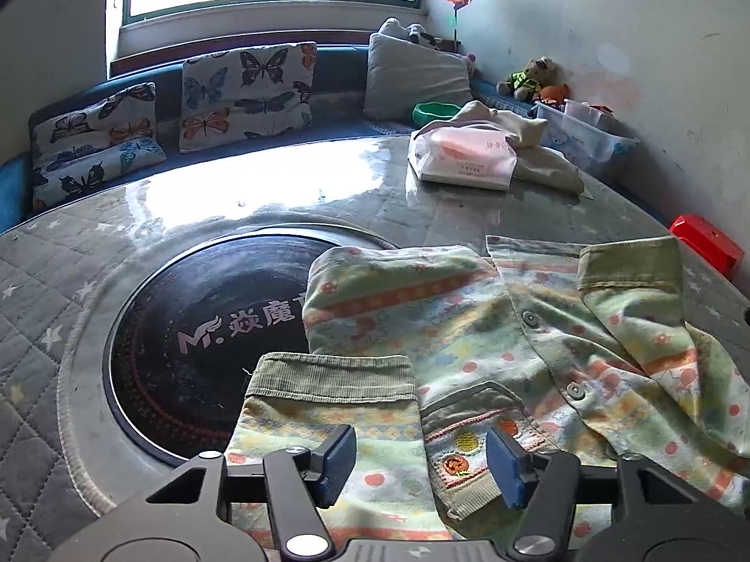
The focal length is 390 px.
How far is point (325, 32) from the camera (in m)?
1.711
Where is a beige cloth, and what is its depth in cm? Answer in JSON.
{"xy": [543, 166], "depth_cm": 54.4}
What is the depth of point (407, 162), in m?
0.511
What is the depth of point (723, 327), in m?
0.372
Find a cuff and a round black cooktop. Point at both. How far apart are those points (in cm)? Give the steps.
Cuff: at (321, 378), depth ≈ 23.7 cm
Round black cooktop: at (187, 343), depth ≈ 24.5 cm
Difference across the image ≈ 10.8 cm
Depth difference = 24.5 - 23.7 = 0.8 cm
Straight-line distance = √(difference across the image² + depth difference²) = √(10.8² + 0.8²) = 10.8 cm
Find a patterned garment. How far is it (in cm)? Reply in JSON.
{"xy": [572, 348], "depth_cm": 27.7}
